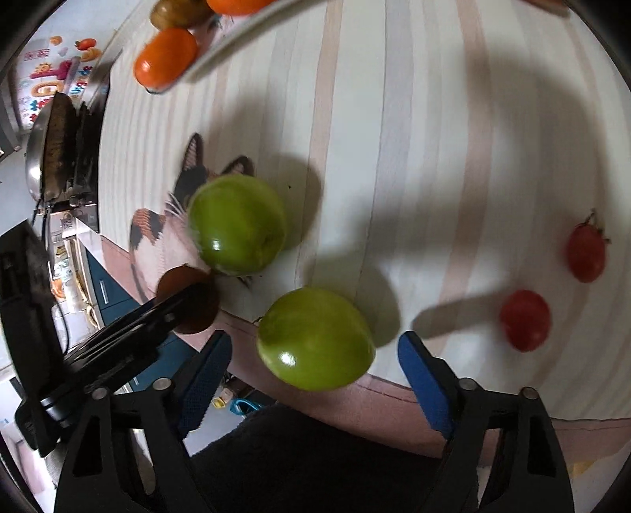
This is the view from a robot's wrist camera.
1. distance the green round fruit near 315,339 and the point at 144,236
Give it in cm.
27.3 centimetres
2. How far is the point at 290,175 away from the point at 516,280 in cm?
13.9 centimetres
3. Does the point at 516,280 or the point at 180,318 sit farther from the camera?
the point at 180,318
